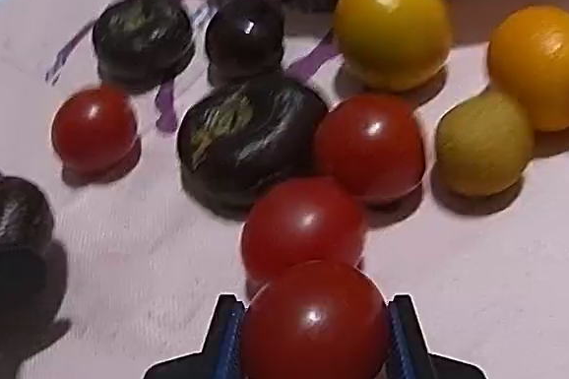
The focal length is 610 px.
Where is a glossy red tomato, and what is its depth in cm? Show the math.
Position in the image: (314, 338)
Opposite edges: (240, 337), (388, 337)
Span in pixels = 388 - 240 = 148 px
True span ~ 2.8 cm
Distance from the camera = focal length * true span / span in pixels = 610 * 2.8 / 148 = 11.5 cm
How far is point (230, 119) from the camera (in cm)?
17.7
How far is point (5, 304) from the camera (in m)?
0.135
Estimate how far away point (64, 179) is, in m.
0.201
